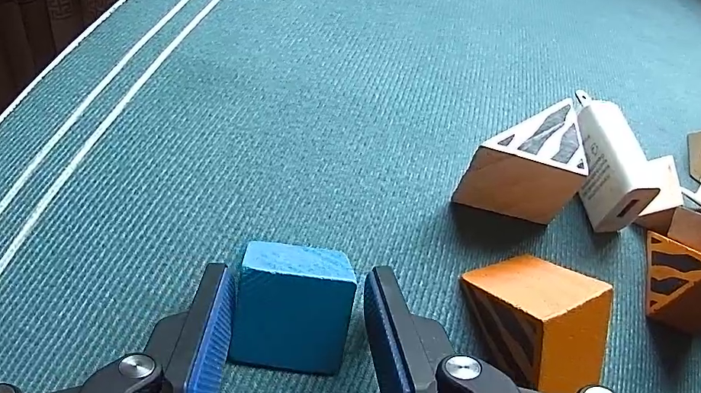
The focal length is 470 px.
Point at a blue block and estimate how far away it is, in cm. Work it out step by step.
Pixel: (293, 293)
Opposite edges: (236, 299), (350, 315)
Size in the image = √((350 − 236)² + (315 − 299)²) = 115 px
Physical size ≈ 2.8 cm
Depth = focal length × physical size ÷ size in the image = 470 × 2.8 ÷ 115 = 11.4 cm
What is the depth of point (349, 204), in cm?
15.3
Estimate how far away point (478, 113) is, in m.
0.189
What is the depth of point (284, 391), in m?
0.110
